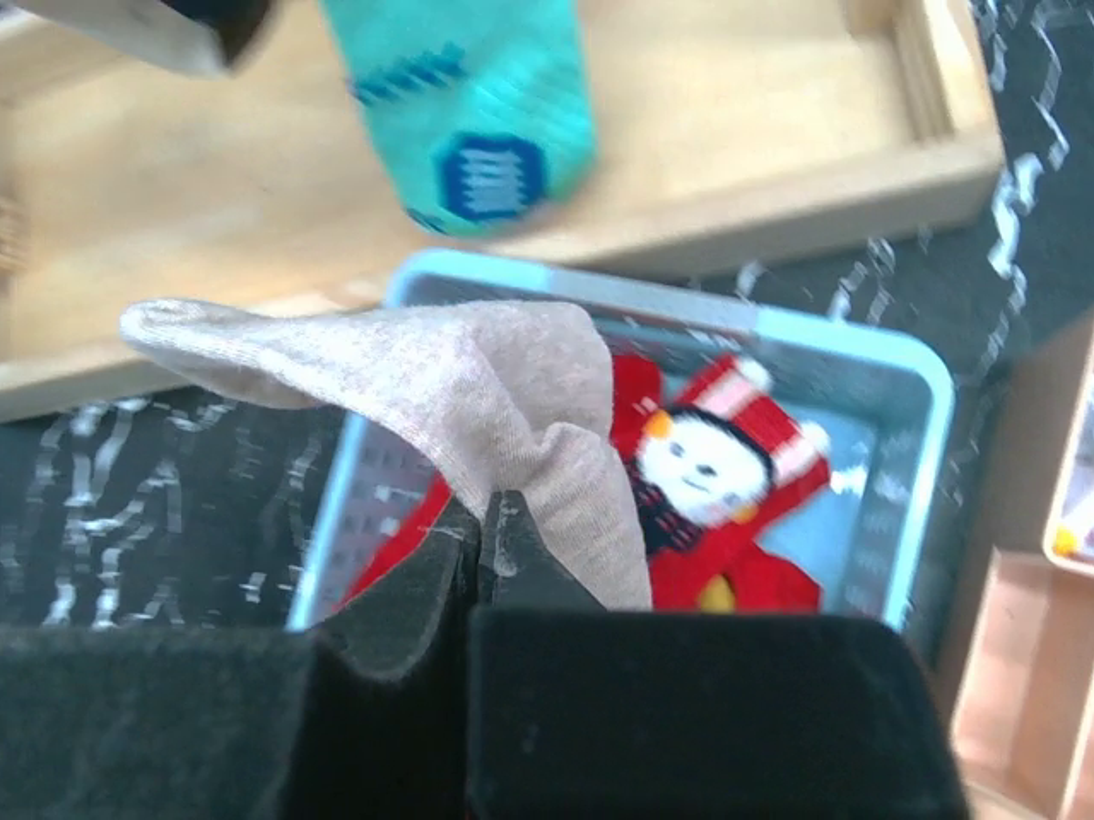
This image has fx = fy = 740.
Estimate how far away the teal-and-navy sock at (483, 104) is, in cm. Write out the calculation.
Real size ≈ 8.9 cm
Endpoints: (366, 123), (585, 89)
Apparent size = sqrt((585 - 366)^2 + (123 - 89)^2) = 222 px
Depth = focal length * real size / apparent size = 740 * 8.9 / 222 = 29.7 cm
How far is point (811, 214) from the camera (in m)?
0.295
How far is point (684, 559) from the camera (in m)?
0.284
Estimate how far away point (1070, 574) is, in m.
0.250
